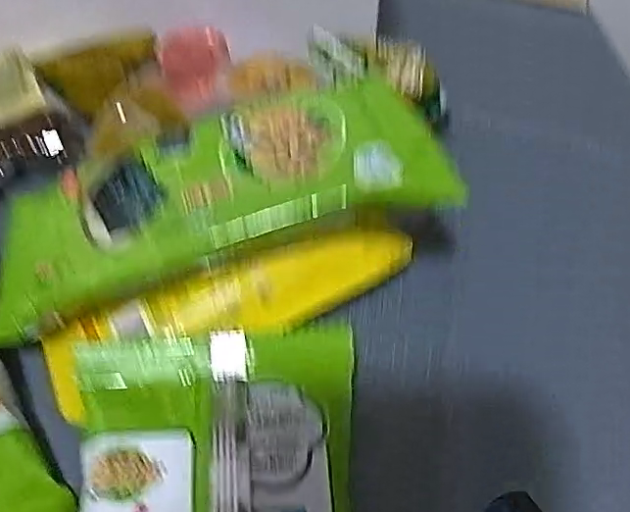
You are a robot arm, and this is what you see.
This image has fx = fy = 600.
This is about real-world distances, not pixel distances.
Now find how far point (x=169, y=423) is from point (x=457, y=484). No need to be exact.
Answer:
0.08 m
Now find how far point (x=394, y=458) is from point (x=376, y=86). No need to be exact.
Answer:
0.13 m
Now find how far point (x=245, y=20) is from point (x=112, y=489). No need to be exact.
Answer:
0.22 m
Point (x=169, y=423) or point (x=310, y=241): which one is farther away from the camera?
Answer:
point (x=310, y=241)
what depth is point (x=245, y=20) at
No need to be exact.
Answer:
0.28 m
camera-to-point (x=376, y=86) minus camera-to-point (x=394, y=458)? No need to be exact.
Answer:
0.05 m
